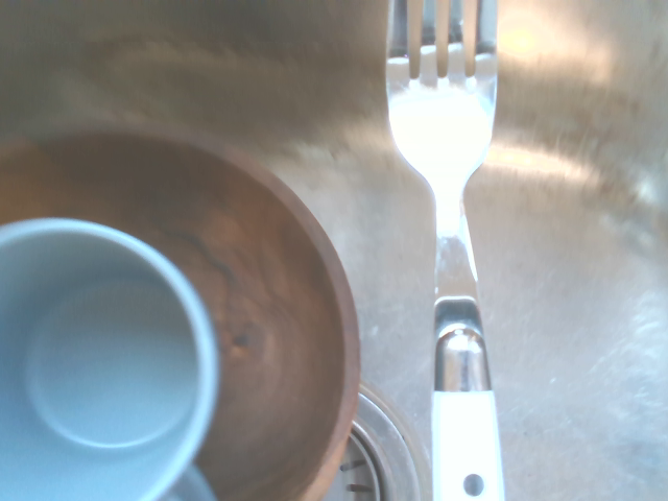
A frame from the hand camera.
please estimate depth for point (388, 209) around 9.9 inches
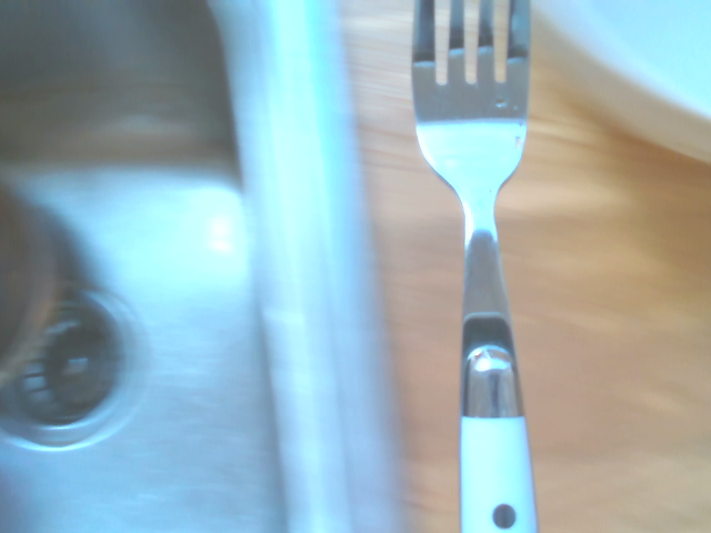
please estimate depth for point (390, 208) around 11.4 inches
